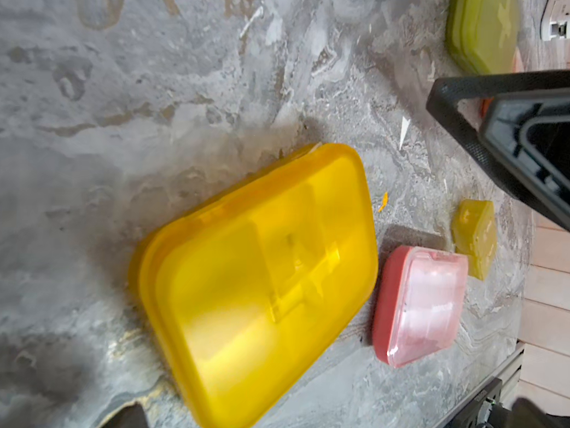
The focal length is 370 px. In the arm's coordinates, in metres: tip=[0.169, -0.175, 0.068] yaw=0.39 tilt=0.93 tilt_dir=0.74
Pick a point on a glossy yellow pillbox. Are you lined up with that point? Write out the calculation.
Glossy yellow pillbox: at (257, 287)
Going straight down, the gripper lands at: (239, 364)
Gap right in the image ≈ 0.008 m
Gap up in the image ≈ 0.022 m
Image right, in the arm's axes = (cos(yaw), sin(yaw)) = (cos(0.39), sin(0.39)) = (0.925, 0.380)
Image up, in the arm's axes = (-sin(yaw), cos(yaw)) = (-0.380, 0.925)
Move = gap right · image right + gap up · image up = 0.008 · (0.925, 0.380) + 0.022 · (-0.380, 0.925) = (-0.001, 0.023) m
Goal = tip + move = (0.169, -0.175) + (-0.001, 0.023) = (0.168, -0.152) m
Length of the move = √((-0.001)² + 0.023²) = 0.023 m
Lined up (within 0.02 m)? 0.023 ≥ 0.02, so no
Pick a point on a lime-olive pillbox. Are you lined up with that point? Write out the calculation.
Lime-olive pillbox: at (483, 10)
Going straight down, the gripper lands at: (239, 364)
Gap right in the image ≈ 0.202 m
Gap up in the image ≈ 0.141 m
Image right, in the arm's axes = (cos(yaw), sin(yaw)) = (cos(0.39), sin(0.39)) = (0.925, 0.380)
Image up, in the arm's axes = (-sin(yaw), cos(yaw)) = (-0.380, 0.925)
Move = gap right · image right + gap up · image up = 0.202 · (0.925, 0.380) + 0.141 · (-0.380, 0.925) = (0.133, 0.207) m
Goal = tip + move = (0.169, -0.175) + (0.133, 0.207) = (0.302, 0.032) m
Length of the move = √(0.133² + 0.207²) = 0.246 m
Lined up (within 0.02 m)? 0.246 ≥ 0.02, so no
